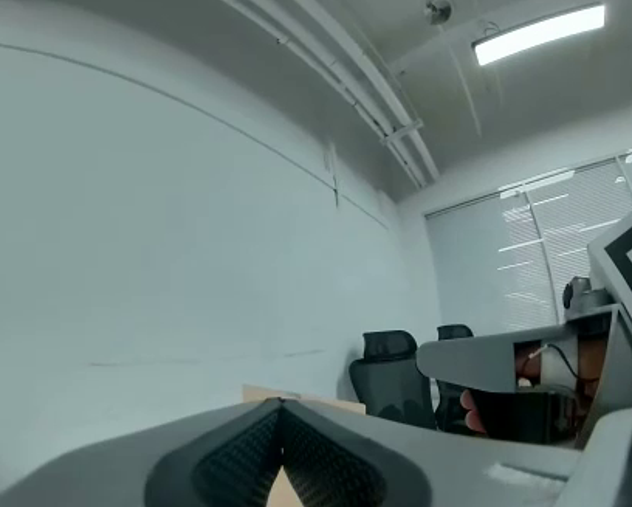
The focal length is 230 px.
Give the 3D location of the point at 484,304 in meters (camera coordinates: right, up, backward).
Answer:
(1.700, -0.461, -2.101)

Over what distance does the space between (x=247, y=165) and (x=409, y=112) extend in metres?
2.12

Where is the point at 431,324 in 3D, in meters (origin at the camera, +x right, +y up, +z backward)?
(1.233, -0.719, -2.307)

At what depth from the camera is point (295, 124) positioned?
158.6 cm

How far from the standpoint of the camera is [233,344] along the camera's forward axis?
30.51 inches

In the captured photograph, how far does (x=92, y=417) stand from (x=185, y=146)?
1012 millimetres

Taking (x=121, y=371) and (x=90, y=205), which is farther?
(x=90, y=205)

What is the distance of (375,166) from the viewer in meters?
2.69

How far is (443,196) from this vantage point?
2568 mm

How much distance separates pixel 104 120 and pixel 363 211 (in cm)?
181.9

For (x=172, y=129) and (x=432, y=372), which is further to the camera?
(x=172, y=129)

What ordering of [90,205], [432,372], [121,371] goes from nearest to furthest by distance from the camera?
[432,372]
[121,371]
[90,205]

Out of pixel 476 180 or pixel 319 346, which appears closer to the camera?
pixel 319 346

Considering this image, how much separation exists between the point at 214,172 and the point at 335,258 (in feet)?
2.81

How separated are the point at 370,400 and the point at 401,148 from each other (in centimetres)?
212.0

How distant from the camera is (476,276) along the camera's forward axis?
2209mm

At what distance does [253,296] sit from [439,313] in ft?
7.00

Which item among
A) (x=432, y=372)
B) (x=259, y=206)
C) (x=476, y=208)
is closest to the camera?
(x=432, y=372)

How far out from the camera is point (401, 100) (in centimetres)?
218.3

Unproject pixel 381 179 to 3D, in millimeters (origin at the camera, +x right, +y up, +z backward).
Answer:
(775, 875, -2725)

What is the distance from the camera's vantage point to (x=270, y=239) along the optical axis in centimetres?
107.9

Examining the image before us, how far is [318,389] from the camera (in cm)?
103.9

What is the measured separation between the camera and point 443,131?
2.72m
